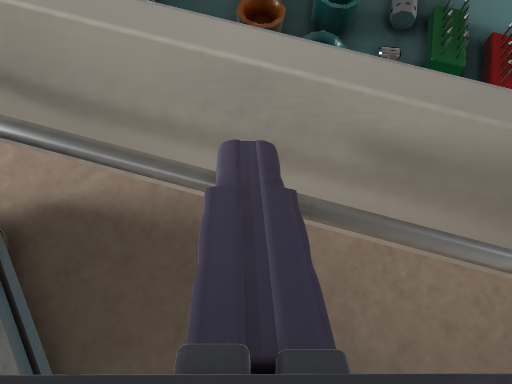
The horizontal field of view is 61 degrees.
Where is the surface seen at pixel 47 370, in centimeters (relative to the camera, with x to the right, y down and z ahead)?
(-27.2, 23.3, 57.0)

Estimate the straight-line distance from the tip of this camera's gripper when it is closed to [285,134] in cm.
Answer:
3.9

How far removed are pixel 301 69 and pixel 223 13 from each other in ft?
0.696

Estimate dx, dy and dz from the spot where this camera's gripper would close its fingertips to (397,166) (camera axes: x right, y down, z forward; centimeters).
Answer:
(6.8, 0.1, 3.1)

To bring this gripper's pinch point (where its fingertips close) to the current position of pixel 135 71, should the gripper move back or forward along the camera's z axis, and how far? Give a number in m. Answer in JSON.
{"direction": "forward", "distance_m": 0.019}

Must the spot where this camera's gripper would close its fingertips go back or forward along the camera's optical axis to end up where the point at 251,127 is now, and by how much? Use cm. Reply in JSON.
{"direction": "forward", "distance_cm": 3.4}

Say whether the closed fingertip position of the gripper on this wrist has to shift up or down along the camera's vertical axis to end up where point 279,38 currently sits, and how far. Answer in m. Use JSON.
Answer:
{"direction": "up", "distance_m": 0.047}

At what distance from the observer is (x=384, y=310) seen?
713 millimetres

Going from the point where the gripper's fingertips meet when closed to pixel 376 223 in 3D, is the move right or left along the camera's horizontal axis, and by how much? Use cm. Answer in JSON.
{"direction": "right", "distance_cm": 5.3}

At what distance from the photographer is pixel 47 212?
74.8 cm

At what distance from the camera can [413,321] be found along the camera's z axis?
0.708m

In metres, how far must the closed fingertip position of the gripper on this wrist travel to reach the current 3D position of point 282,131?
0.037

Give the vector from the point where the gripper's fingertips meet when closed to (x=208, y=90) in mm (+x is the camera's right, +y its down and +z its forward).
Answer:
(-17, -31, 18)

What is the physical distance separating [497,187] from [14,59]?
22.7cm

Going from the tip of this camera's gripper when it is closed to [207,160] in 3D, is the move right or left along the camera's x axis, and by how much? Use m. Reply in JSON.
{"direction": "left", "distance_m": 0.023}

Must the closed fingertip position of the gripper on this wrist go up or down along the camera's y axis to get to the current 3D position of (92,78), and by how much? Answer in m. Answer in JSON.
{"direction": "up", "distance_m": 0.040}

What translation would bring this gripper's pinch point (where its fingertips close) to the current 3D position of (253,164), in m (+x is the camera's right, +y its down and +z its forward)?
(0.003, 0.003, -0.022)

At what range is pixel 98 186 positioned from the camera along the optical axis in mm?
775

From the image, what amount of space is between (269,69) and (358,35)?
0.212 meters

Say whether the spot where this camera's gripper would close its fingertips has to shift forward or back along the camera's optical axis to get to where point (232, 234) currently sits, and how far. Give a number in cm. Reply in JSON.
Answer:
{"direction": "back", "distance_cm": 6.0}
